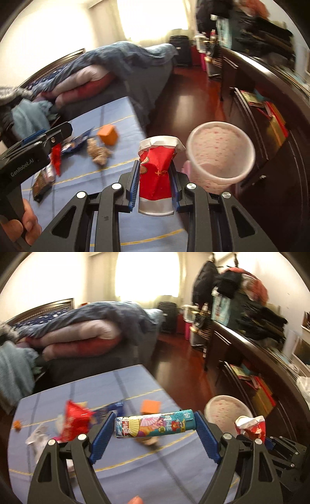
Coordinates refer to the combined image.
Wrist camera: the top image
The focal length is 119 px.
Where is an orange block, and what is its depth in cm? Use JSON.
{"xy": [108, 134], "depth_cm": 25.5}
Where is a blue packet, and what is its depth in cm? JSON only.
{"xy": [79, 140], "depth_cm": 30.2}
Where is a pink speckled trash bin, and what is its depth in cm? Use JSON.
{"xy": [220, 151], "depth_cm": 44.6}
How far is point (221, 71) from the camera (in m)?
0.967
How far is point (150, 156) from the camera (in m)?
0.093
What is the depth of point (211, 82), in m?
1.552
